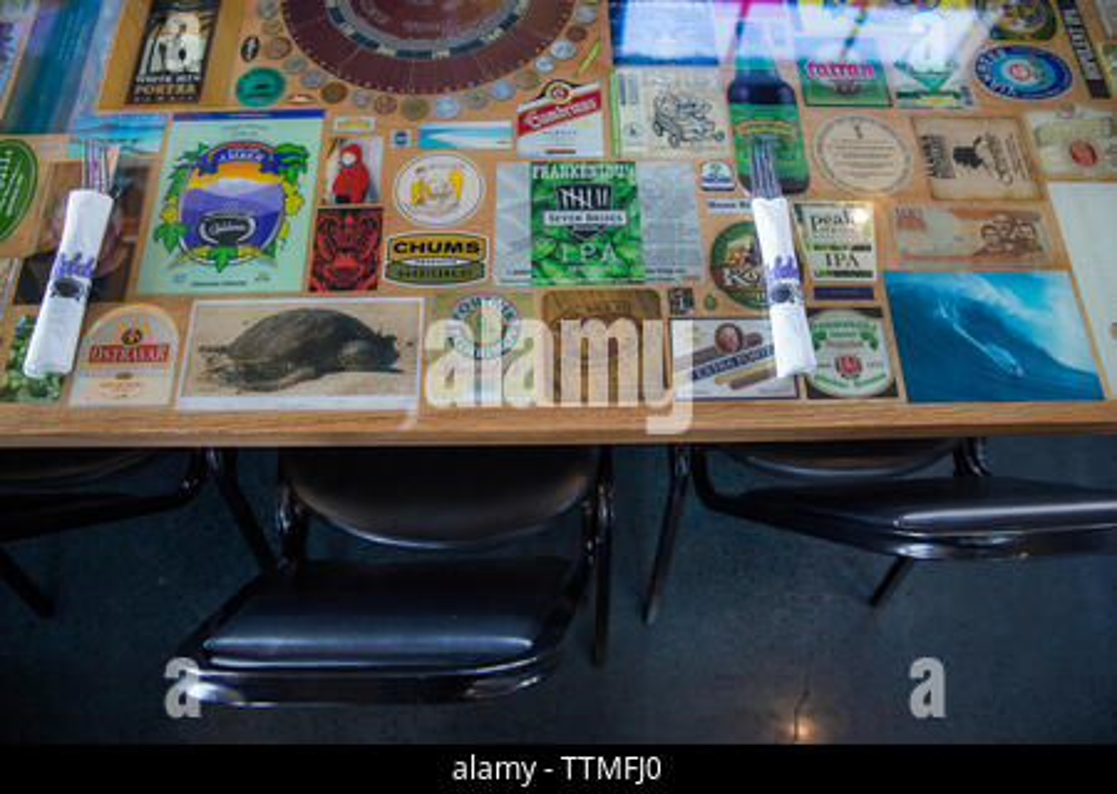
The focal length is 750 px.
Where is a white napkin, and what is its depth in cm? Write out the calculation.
Pixel: (68, 286)
Opposite edges: (43, 375), (95, 192)
Apparent span = sqrt((95 - 43)**2 + (375 - 192)**2) = 190 px
Physical span ~ 14.7 cm
Distance from the camera = focal length * physical span / apparent span = 750 * 14.7 / 190 = 58.0 cm
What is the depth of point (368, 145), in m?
0.656
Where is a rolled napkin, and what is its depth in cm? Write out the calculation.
Pixel: (780, 269)
Opposite edges: (758, 142), (795, 373)
Apparent span = sqrt((795 - 758)**2 + (373 - 142)**2) = 234 px
Physical span ~ 18.4 cm
Distance from the camera = focal length * physical span / apparent span = 750 * 18.4 / 234 = 59.0 cm
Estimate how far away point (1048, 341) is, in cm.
60.8
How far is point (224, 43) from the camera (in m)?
0.697
